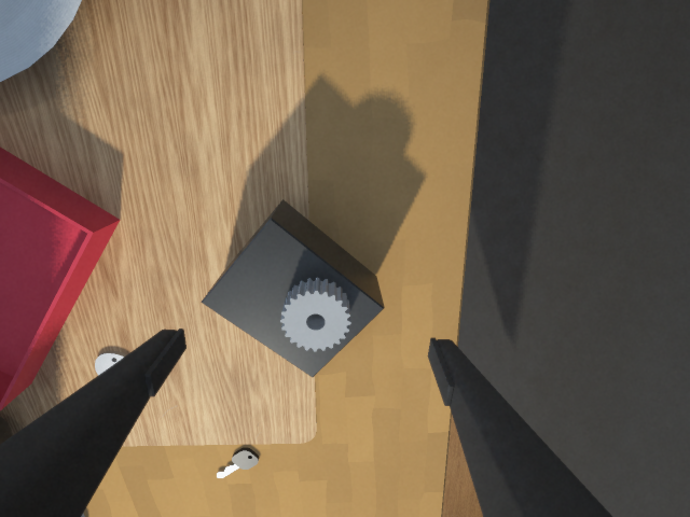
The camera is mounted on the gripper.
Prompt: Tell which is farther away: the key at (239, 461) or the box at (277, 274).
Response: the key

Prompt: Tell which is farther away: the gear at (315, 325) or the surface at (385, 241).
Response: the surface at (385, 241)

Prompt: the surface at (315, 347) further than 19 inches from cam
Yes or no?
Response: no

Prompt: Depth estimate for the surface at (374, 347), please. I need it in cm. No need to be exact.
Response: ~27 centimetres

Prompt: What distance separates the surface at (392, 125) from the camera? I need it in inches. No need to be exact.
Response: ~8 inches

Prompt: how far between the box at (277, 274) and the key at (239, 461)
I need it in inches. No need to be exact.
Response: ~8 inches

